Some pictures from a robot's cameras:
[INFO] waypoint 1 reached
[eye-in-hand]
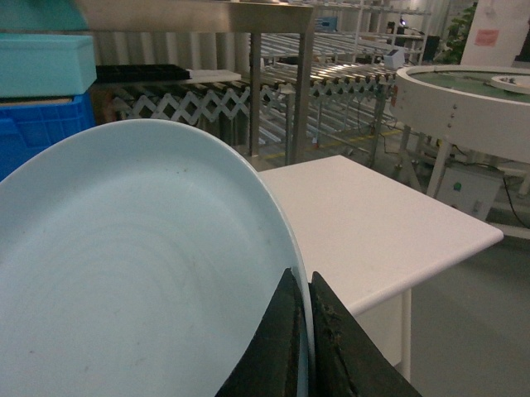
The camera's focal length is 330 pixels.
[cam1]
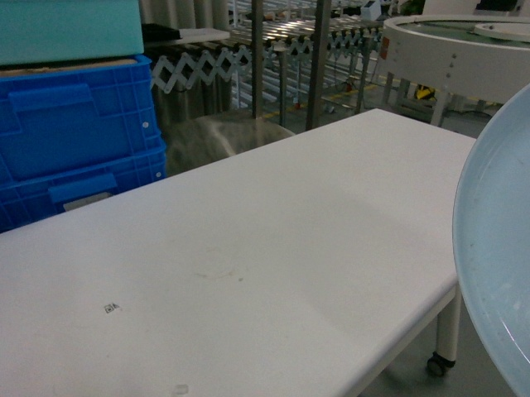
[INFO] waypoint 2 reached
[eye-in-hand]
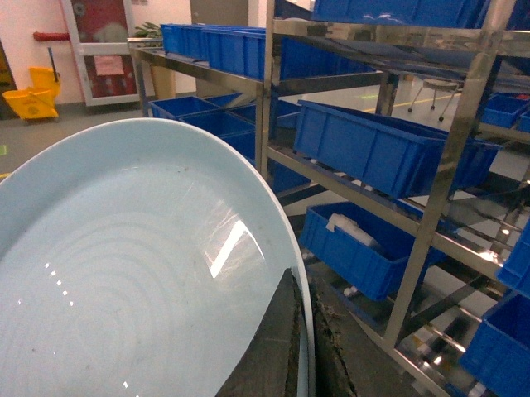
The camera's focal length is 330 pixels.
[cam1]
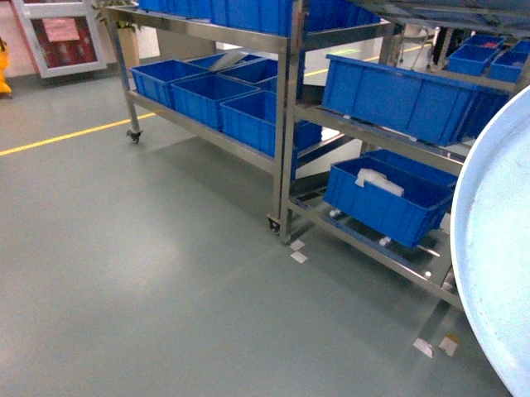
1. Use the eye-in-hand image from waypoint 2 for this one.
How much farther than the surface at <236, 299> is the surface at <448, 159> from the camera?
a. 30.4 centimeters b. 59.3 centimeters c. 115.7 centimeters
b. 59.3 centimeters
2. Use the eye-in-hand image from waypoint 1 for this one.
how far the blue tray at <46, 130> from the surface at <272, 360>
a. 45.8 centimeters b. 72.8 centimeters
b. 72.8 centimeters
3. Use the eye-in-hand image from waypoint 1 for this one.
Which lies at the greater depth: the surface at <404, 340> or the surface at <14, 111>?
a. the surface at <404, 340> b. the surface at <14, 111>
a. the surface at <404, 340>
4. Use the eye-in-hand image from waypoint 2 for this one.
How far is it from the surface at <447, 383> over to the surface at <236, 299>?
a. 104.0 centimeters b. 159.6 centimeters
a. 104.0 centimeters
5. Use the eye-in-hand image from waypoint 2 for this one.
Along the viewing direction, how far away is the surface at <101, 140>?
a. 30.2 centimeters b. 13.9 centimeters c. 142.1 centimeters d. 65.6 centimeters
b. 13.9 centimeters
